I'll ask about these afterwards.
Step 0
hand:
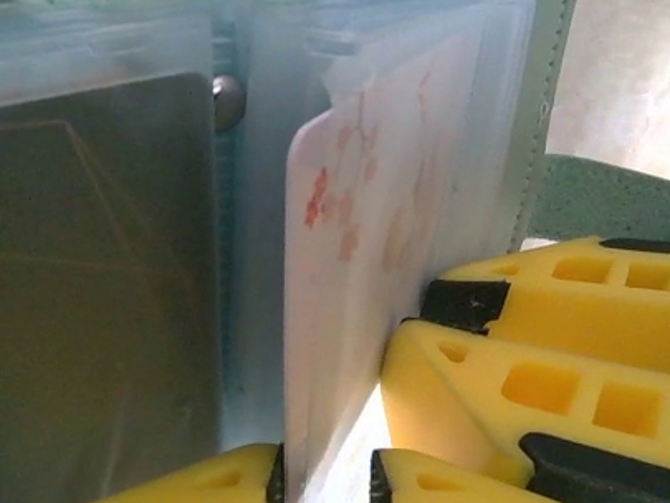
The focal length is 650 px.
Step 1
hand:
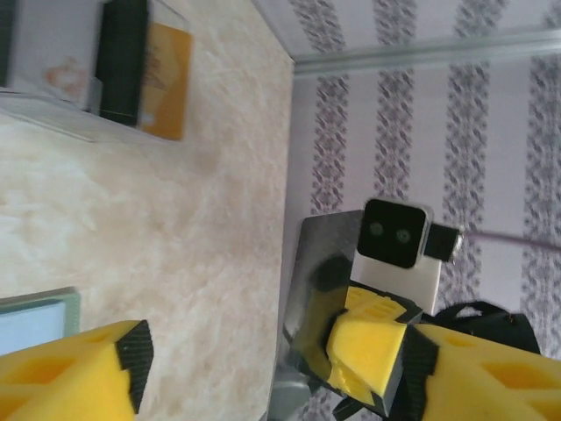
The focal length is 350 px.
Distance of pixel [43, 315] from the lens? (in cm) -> 23.8
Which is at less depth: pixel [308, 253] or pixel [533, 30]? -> pixel [308, 253]
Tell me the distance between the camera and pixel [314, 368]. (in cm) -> 15.2
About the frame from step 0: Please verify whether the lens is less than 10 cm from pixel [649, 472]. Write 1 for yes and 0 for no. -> 1
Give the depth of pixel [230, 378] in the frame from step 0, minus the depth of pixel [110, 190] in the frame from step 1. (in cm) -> -18.9
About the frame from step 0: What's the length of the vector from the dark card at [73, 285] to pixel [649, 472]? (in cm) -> 7.1
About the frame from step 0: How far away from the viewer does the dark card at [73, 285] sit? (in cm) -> 7.3
